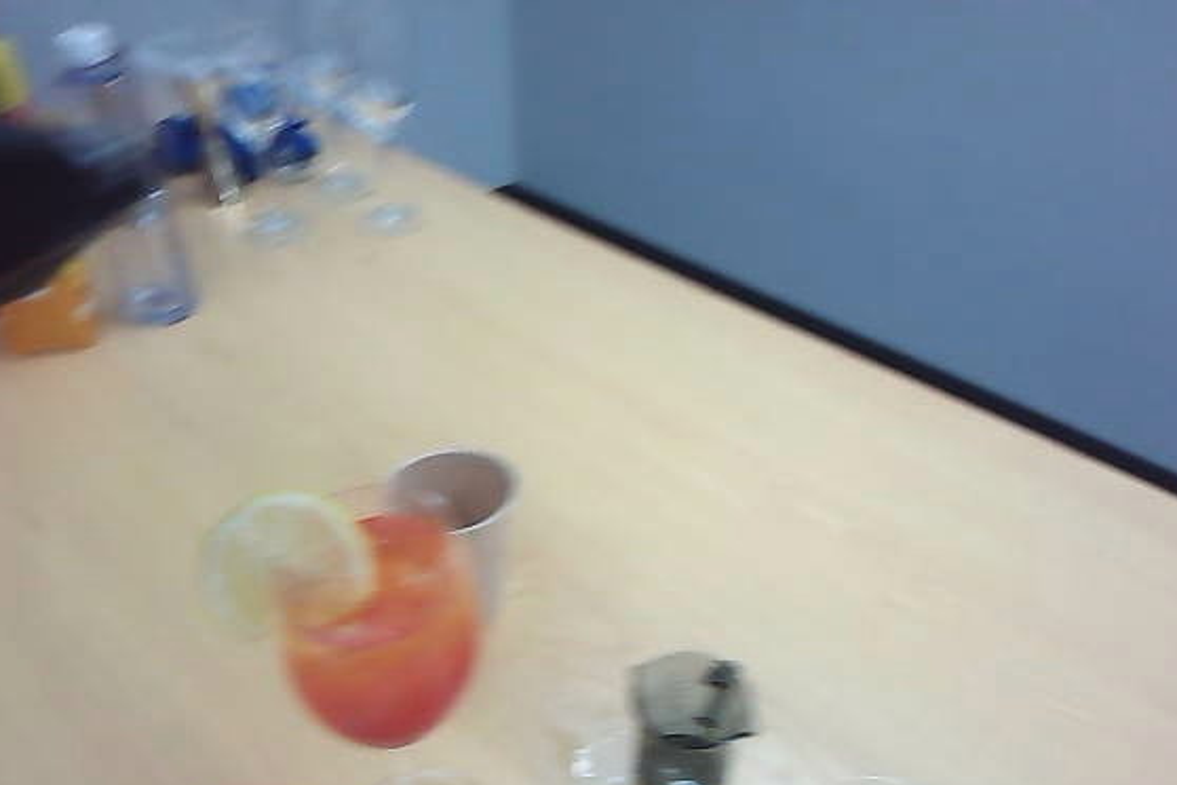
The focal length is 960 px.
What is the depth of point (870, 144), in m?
1.961
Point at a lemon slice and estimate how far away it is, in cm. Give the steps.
Location: (292, 558)
Endpoints: (272, 495), (296, 624)
Apparent span = sqrt((296 - 272)**2 + (624 - 495)**2) = 131 px
Physical span ~ 4.7 cm
Depth = focal length * physical span / apparent span = 960 * 4.7 / 131 = 34.4 cm
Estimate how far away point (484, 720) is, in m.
0.533
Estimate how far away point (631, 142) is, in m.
2.456
